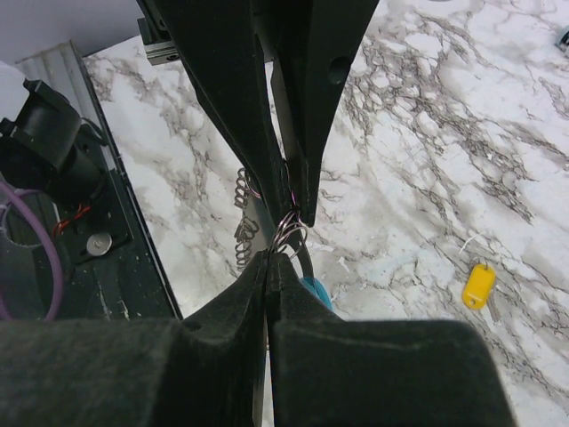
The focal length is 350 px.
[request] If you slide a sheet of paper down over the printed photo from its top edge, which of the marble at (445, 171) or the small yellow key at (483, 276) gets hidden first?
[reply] the marble
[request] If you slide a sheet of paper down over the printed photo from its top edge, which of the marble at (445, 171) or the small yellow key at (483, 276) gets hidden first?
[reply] the marble
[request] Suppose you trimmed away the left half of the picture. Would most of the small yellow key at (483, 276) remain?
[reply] yes
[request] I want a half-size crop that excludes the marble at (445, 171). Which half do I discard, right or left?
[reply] right
